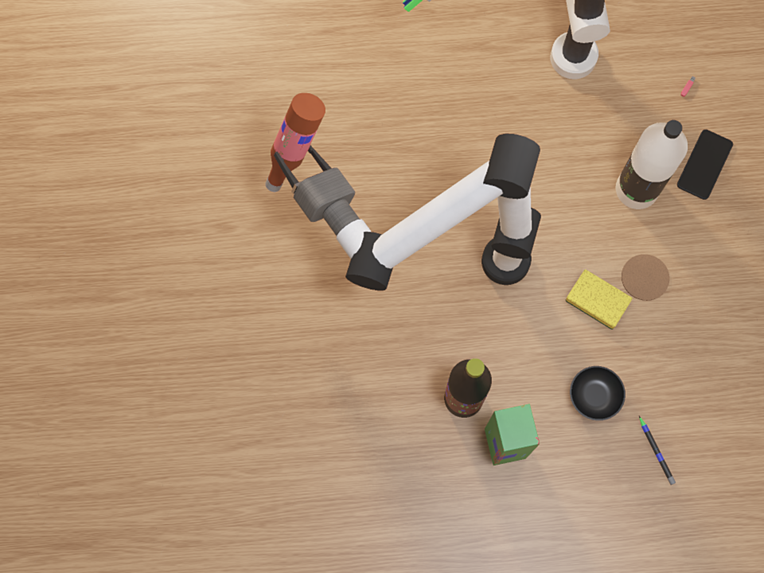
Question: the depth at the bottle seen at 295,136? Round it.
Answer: 2.0 m.

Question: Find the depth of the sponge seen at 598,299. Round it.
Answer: 2.3 m.

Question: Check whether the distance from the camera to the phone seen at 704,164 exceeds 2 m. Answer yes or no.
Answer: Yes.

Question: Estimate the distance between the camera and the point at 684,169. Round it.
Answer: 2.4 m.

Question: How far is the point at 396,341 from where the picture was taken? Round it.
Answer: 2.3 m.

